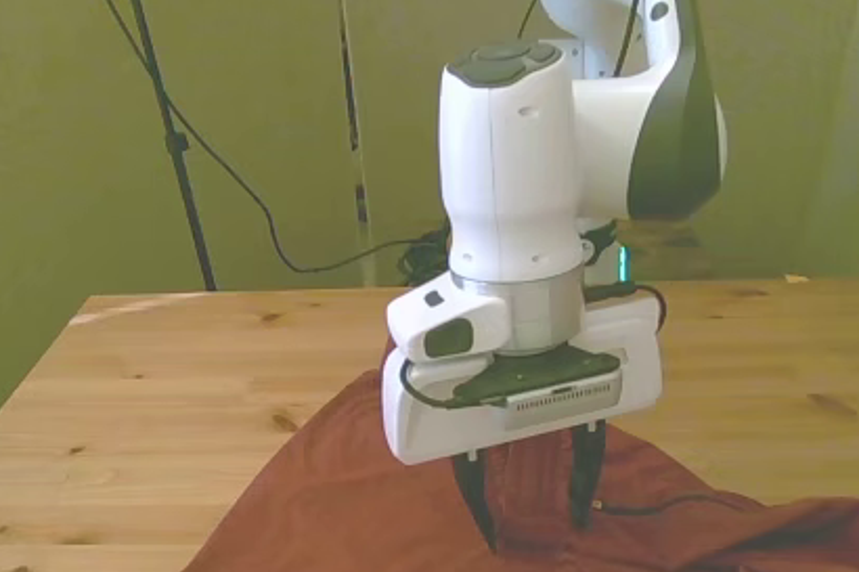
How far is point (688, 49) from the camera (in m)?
0.55
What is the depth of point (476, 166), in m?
0.47
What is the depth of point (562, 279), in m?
0.51
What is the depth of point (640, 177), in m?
0.53
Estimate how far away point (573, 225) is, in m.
0.51
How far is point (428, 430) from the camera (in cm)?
54.6
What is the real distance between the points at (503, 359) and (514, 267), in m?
0.07
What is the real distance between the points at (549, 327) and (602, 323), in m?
0.06
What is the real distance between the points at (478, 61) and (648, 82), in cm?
13.0
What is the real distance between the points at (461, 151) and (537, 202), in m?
0.05
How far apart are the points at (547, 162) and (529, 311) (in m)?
0.09
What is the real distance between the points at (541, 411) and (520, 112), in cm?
20.7
